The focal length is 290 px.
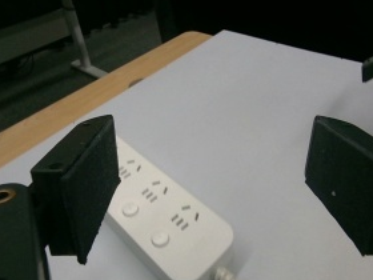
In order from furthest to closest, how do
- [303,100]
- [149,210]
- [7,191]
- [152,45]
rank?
[152,45]
[303,100]
[149,210]
[7,191]

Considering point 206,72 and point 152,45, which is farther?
point 152,45

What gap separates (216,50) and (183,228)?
1.348 feet

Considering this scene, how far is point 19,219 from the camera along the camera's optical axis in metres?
0.061

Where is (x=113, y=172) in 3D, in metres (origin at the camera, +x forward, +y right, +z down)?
(0.104, -0.026, 0.012)

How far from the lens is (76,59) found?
1921mm

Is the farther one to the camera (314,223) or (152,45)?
(152,45)

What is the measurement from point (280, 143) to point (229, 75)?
17.8 cm

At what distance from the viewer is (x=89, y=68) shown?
1750 mm

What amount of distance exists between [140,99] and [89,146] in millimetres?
373

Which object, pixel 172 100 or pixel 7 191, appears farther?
pixel 172 100

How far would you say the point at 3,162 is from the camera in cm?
38.5

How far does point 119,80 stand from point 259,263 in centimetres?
39.9

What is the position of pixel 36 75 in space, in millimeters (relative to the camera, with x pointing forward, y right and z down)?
(1787, -915, -394)

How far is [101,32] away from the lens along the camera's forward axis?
7.537 feet

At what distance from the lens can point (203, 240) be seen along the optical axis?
23.7 cm

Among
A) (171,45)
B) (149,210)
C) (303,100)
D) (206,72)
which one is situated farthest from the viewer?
(171,45)

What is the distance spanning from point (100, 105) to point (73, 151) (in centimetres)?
37.6

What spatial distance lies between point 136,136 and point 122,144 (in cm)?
5.8

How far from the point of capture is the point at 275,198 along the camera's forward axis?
30.2 centimetres

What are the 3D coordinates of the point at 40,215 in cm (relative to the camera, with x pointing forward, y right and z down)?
(7.1, -3.6, 1.8)

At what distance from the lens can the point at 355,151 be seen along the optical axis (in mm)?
84

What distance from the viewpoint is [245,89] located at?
45.8 cm
